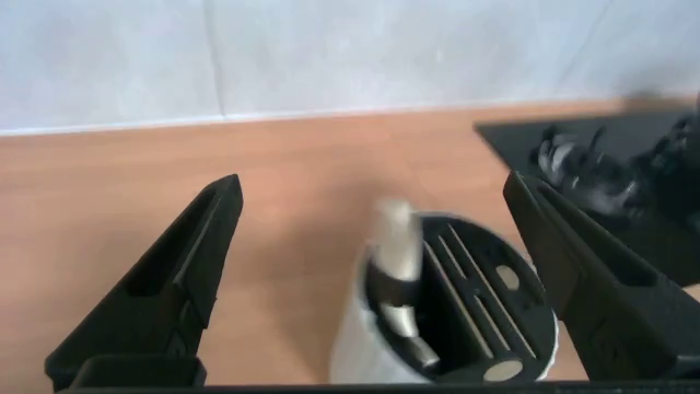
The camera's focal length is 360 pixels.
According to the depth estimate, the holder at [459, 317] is 23.5 centimetres from the camera.
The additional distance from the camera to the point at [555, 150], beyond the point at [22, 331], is 30.2 centimetres.
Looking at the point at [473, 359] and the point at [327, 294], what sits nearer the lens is the point at [473, 359].
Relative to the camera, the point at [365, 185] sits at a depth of 59.3 centimetres.
